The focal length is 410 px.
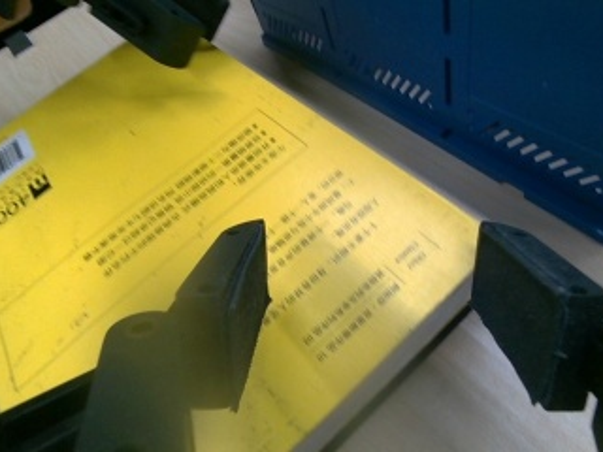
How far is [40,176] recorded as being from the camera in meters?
0.19

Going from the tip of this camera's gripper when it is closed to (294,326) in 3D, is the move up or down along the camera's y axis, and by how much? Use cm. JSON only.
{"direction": "down", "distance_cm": 2.1}

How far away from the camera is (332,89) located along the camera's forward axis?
0.24 metres

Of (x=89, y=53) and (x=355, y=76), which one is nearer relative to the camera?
(x=355, y=76)

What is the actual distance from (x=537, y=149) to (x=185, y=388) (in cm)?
15.5

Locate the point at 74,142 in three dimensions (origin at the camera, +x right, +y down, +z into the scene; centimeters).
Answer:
(-10.1, -3.8, 19.1)

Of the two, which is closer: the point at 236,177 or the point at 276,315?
the point at 276,315

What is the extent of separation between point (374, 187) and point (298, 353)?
59 mm

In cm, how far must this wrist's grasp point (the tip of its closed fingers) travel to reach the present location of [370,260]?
1.0

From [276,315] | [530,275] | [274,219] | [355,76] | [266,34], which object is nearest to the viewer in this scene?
[530,275]

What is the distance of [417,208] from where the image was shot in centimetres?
12.4

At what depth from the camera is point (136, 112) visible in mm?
189

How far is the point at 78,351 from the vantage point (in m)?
0.12

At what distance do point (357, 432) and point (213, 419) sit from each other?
0.239 feet

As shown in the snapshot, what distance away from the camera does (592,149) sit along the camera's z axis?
132mm

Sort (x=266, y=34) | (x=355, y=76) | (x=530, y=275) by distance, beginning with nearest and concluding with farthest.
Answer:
(x=530, y=275) < (x=355, y=76) < (x=266, y=34)

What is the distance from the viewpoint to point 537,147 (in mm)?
152

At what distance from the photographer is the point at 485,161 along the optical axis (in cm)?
17.7

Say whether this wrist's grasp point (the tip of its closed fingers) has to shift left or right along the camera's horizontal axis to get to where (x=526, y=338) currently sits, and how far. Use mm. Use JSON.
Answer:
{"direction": "right", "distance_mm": 24}

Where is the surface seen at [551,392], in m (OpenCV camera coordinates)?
(0.043, 0.029, 0.067)

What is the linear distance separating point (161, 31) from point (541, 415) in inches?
7.65

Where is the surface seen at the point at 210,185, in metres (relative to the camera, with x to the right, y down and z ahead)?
(-0.033, -0.015, 0.154)

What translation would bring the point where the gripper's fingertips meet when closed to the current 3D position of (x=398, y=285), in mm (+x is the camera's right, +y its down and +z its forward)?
(9, 10, 2)

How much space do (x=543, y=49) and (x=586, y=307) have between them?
0.320 ft

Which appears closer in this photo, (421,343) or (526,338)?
(526,338)

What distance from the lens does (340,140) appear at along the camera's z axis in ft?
0.48

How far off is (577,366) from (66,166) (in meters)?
0.20
